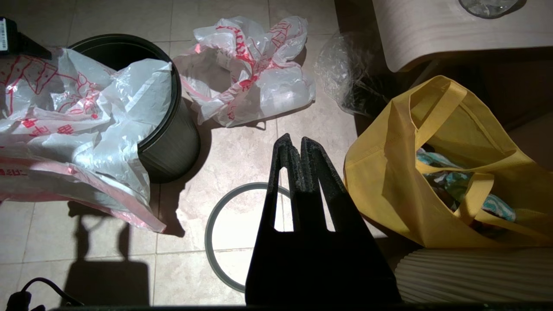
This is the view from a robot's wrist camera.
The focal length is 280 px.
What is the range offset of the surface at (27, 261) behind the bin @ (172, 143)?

109mm.

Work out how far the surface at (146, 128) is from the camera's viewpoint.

469mm.

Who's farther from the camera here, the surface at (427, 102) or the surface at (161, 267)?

The surface at (161, 267).

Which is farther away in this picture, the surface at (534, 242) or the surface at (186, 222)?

The surface at (186, 222).

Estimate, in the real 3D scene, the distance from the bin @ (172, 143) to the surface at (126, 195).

144mm.

